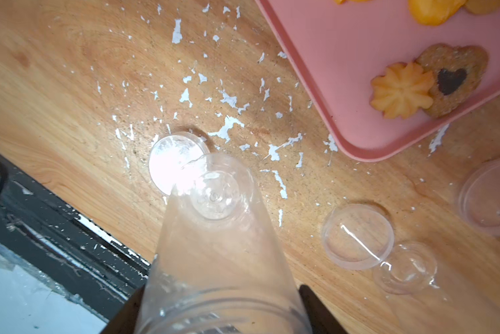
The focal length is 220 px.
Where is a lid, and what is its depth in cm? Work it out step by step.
Position in the image: (357, 234)
Opposite edges: (357, 203), (357, 269)
Size in pixels = 269 - 203 = 66 px
Actual size ≈ 7.1 cm
Distance = focal length · actual size / size in pixels = 220 · 7.1 / 66 = 23.7 cm
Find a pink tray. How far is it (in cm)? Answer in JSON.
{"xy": [340, 43], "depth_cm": 19.2}
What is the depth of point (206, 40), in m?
0.208
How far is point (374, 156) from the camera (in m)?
0.208
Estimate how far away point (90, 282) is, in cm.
30.9
